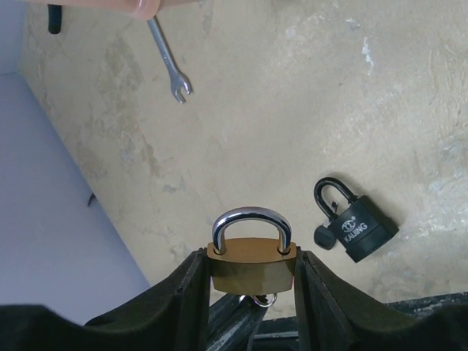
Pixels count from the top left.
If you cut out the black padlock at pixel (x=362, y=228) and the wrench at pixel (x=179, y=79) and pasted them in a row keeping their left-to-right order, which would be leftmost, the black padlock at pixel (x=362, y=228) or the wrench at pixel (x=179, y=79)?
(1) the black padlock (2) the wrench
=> (2) the wrench
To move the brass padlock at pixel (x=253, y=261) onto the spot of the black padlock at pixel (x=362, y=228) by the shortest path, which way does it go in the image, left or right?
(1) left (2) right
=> (2) right
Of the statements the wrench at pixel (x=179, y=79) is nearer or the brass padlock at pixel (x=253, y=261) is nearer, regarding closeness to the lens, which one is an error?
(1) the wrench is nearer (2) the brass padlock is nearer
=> (1) the wrench is nearer
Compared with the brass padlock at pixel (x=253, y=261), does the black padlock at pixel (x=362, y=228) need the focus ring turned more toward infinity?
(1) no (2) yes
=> (2) yes
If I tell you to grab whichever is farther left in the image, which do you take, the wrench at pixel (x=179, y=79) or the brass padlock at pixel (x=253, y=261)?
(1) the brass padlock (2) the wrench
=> (2) the wrench
